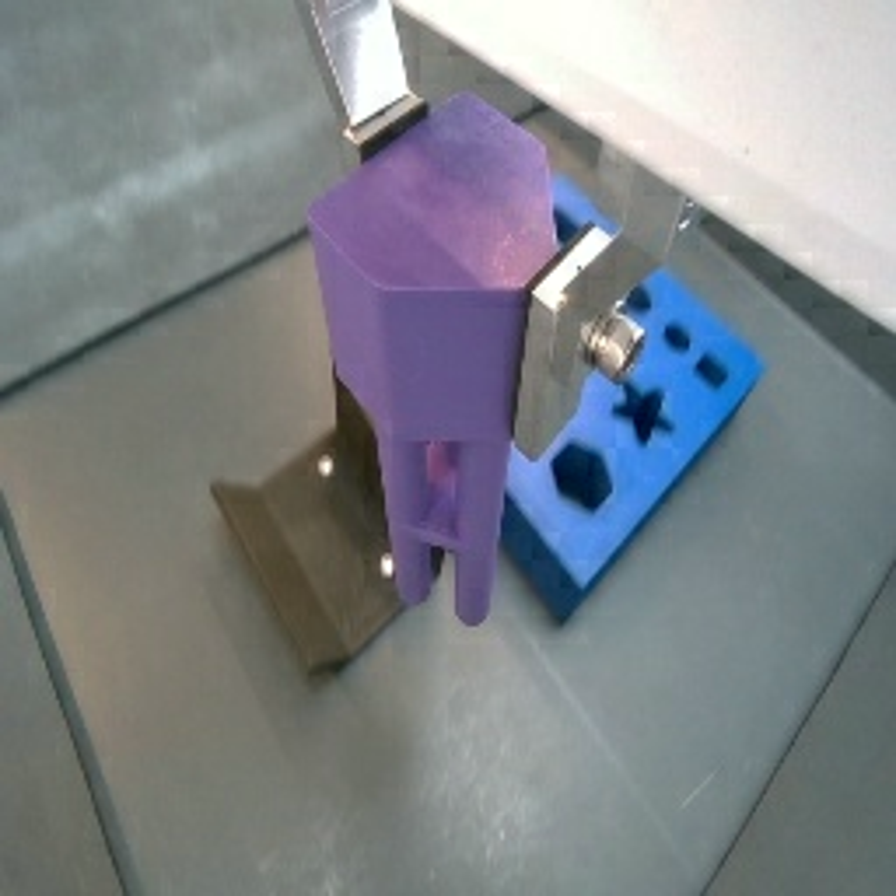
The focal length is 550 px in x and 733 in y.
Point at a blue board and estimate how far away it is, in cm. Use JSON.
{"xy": [572, 512], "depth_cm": 35.3}
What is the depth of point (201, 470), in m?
0.402
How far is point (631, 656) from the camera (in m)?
0.367
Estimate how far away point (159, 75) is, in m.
0.453
